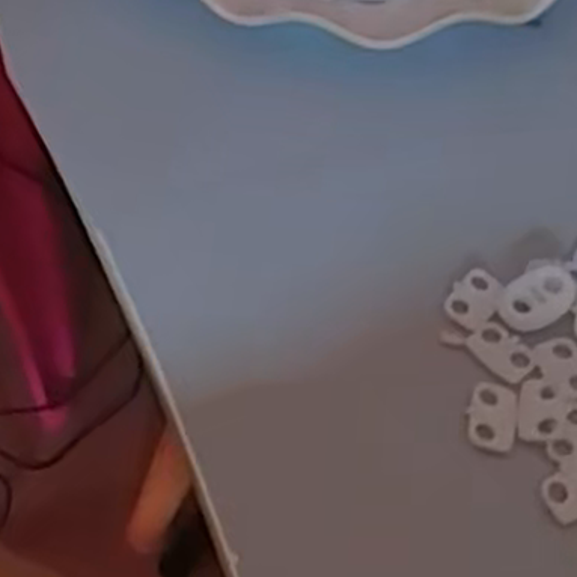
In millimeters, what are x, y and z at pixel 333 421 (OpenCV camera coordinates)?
(12, 34, 301)

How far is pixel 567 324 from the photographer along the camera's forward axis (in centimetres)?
30.9

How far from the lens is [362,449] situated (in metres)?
0.30

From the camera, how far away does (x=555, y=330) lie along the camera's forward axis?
1.013 ft

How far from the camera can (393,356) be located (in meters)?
0.31

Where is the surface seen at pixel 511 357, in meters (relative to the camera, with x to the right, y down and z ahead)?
(0.059, 0.018, 0.305)

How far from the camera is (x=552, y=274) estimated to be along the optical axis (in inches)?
12.29

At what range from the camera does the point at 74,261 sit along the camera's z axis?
1037mm

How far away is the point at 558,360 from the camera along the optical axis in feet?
1.00

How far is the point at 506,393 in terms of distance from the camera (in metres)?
0.30

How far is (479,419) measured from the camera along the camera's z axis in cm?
29.4
